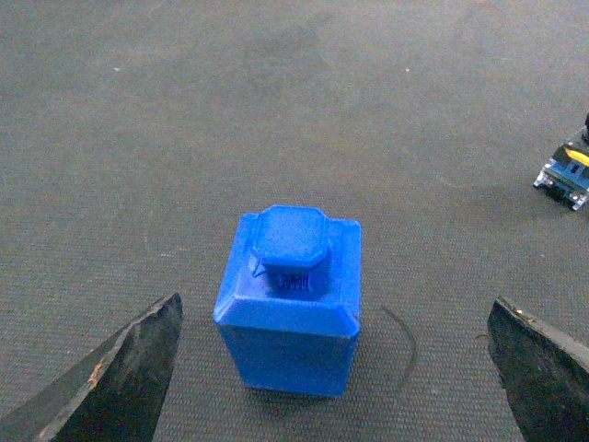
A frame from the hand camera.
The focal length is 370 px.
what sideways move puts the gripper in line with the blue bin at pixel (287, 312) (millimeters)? 13 mm to the left.
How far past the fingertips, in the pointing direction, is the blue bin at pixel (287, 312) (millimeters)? 10 mm.
